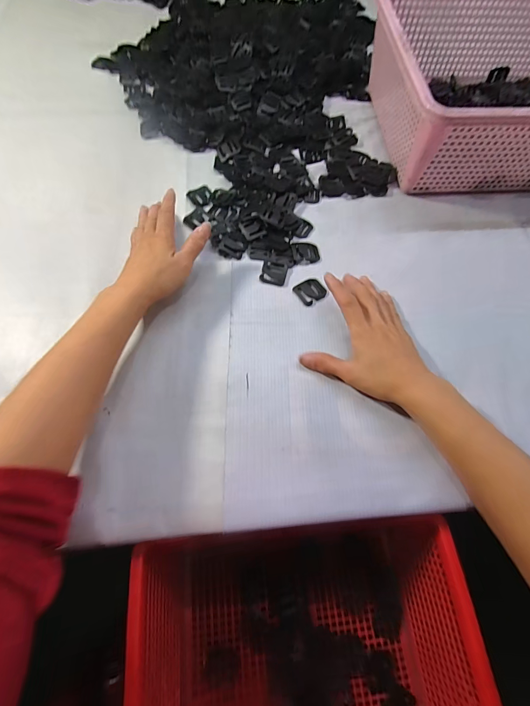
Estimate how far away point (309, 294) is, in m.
0.396
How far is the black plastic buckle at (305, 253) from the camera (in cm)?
42.0
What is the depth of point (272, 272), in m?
0.405
